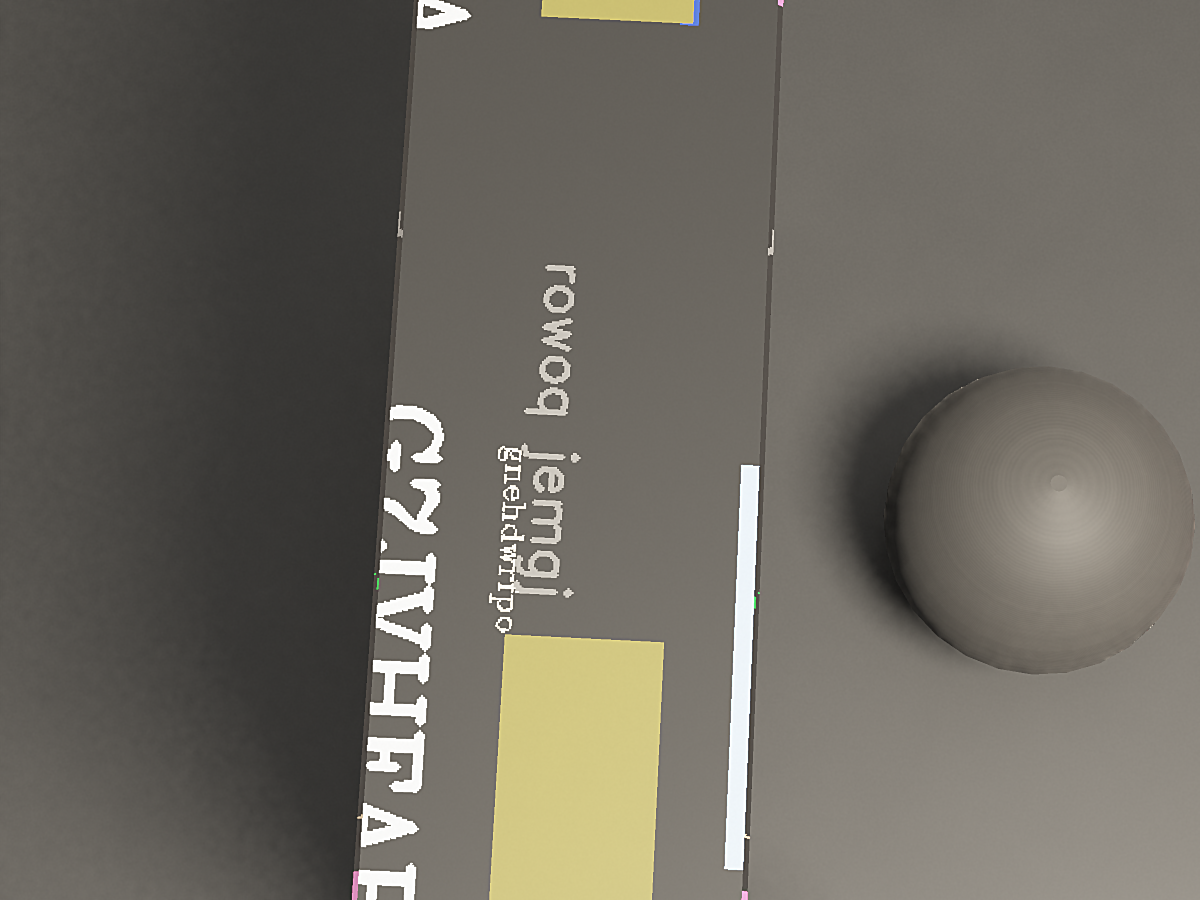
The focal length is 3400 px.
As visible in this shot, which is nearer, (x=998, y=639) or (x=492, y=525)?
(x=492, y=525)

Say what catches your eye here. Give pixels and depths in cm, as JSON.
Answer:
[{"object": "ball", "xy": [1039, 520], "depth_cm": 70.2}]

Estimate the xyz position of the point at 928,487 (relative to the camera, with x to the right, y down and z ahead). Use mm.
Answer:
(69, 8, 716)

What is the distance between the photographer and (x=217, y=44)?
0.80 m

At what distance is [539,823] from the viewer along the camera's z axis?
0.47 metres

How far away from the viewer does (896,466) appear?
73.3 cm

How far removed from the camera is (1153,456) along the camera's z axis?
71.4 cm

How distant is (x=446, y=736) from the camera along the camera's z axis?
0.47 meters

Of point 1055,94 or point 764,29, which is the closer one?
point 764,29

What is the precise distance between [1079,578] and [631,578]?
246 mm

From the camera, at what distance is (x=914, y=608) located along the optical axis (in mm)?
732

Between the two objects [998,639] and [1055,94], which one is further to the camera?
[1055,94]

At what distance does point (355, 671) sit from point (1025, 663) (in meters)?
0.15

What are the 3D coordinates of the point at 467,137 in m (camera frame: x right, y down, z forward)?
(-0.019, -0.045, 0.494)

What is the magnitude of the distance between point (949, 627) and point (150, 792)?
18.1cm

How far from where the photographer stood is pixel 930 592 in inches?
28.32

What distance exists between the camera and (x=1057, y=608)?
70.7 cm
